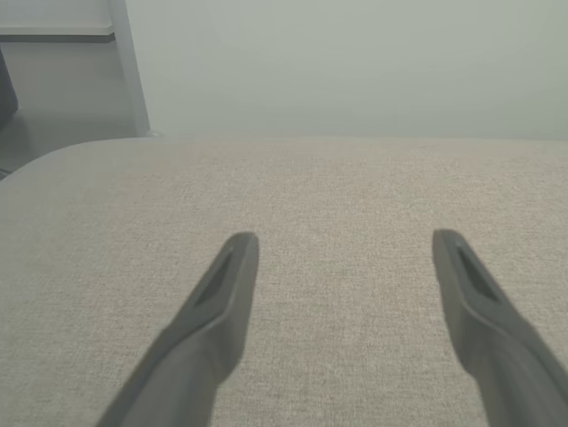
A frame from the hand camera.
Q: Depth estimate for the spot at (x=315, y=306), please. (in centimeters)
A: It's 26.0cm away.
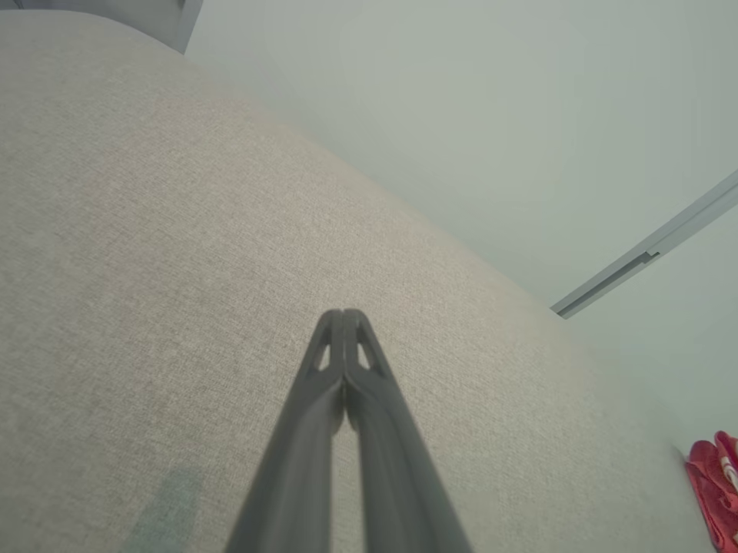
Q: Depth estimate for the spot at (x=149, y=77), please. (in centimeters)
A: It's 32.0cm away.
